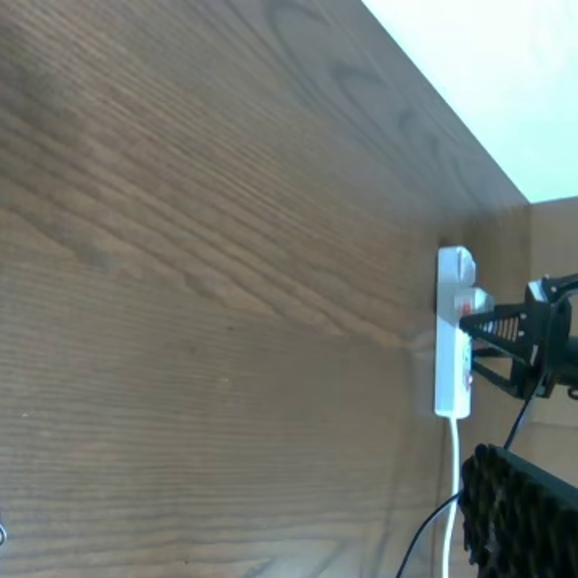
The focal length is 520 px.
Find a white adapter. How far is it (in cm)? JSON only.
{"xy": [463, 299], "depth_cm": 60.1}
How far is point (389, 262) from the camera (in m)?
0.550
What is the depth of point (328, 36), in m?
0.485
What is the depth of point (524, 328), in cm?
54.2
